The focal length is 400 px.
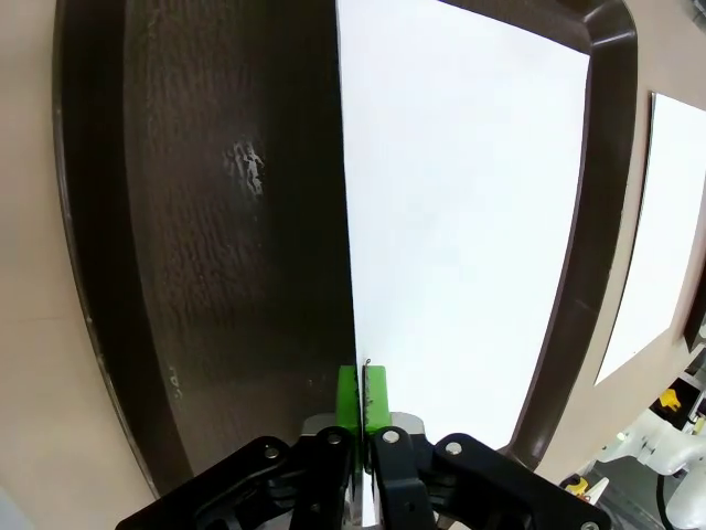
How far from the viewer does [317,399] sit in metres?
0.192

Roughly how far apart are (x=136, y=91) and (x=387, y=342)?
159mm

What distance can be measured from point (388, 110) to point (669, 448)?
0.966 metres

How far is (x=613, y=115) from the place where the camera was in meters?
0.198

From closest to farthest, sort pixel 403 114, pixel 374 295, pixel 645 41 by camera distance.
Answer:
pixel 403 114 → pixel 374 295 → pixel 645 41

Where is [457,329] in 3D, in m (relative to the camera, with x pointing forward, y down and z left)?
(0.217, 0.035, -0.059)

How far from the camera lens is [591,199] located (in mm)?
223

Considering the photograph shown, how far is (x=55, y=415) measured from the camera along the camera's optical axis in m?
0.138

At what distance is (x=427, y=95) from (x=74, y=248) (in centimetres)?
15.2

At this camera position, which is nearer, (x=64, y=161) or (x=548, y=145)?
(x=64, y=161)

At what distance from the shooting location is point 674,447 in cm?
61.3

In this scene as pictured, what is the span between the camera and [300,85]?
13.7 centimetres

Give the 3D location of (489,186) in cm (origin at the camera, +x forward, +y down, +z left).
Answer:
(19.0, -4.1, -6.9)

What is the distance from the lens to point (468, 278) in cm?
20.6

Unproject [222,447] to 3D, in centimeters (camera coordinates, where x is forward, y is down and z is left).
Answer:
(17.9, 9.0, 6.5)

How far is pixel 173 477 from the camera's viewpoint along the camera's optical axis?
0.167 m

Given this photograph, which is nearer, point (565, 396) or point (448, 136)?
point (448, 136)

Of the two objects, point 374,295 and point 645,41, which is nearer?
point 374,295

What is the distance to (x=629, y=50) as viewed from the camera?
0.579 ft

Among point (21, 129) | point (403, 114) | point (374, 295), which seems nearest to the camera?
point (21, 129)

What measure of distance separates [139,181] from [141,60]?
0.142ft

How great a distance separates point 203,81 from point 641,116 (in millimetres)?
310

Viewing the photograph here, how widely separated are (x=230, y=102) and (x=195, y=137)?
17 millimetres
